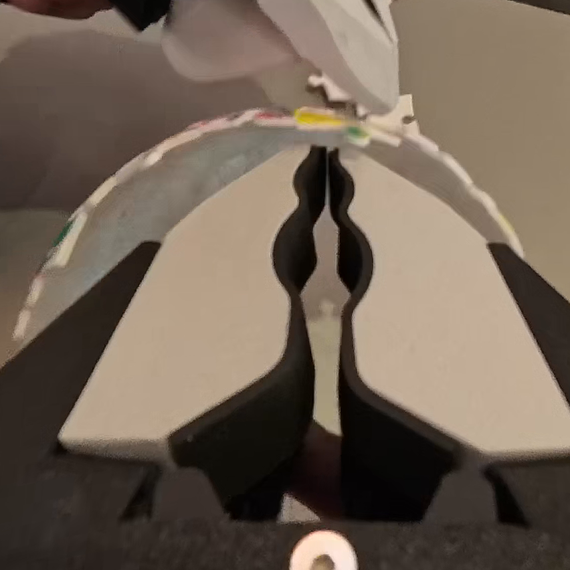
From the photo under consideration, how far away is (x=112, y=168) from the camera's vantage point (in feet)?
0.81

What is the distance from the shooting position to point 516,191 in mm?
232

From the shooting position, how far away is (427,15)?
0.26m

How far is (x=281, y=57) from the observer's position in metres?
0.14

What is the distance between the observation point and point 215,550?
5.6 cm

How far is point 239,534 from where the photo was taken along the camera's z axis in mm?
57
